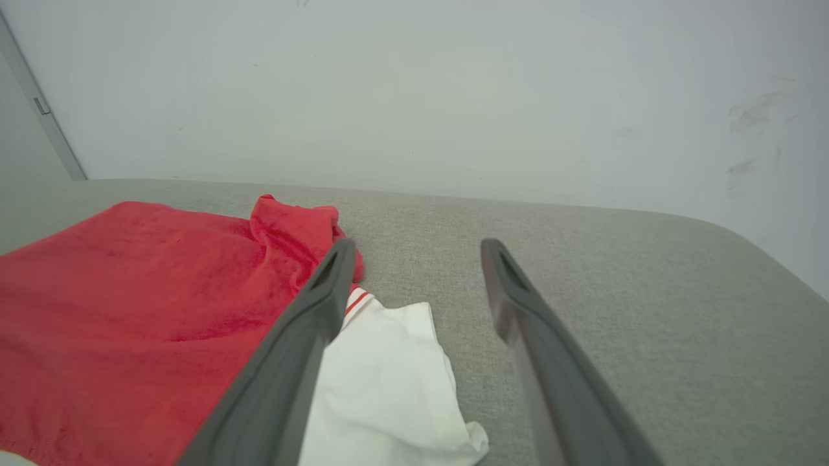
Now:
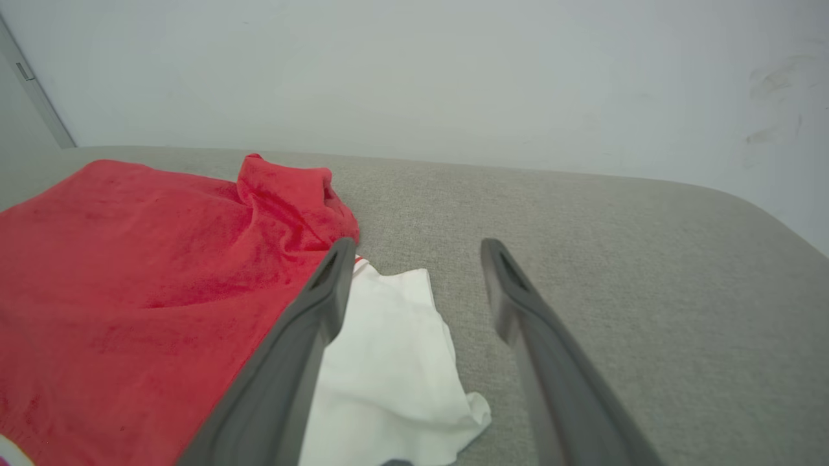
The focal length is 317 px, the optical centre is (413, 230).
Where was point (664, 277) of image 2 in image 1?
[649, 309]
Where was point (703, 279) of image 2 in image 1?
[685, 310]
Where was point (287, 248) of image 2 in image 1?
[298, 284]
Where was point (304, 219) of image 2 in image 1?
[313, 256]
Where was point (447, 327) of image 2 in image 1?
[447, 359]
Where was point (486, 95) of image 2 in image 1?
[481, 132]
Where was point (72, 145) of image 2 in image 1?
[83, 177]
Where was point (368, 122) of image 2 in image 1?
[370, 156]
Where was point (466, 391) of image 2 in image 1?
[466, 420]
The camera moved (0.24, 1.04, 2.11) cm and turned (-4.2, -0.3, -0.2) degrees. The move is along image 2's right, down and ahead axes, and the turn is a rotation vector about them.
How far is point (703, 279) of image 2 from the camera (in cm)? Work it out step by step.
Same point in image 1: (685, 310)
Lens distortion: too large to triangulate
Depth ≈ 24.0 cm
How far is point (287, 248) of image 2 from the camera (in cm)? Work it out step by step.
Same point in image 1: (298, 284)
Lens distortion: small
With the camera's turn undone = (298, 284) rotated by (4.2, 0.3, 0.2) degrees = (301, 260)
Parallax in x = 301 − 287 = 14 px
Pixels from centre = 301 − 413 = -112 px
Depth = (focal length × move right − pixels from centre × move ahead) / parallax = (317 × 0.24 − (-112) × 2.11) / 14 = (76.08 − (-236.32)) / 14 = 312.4 / 14 = 22.3 cm
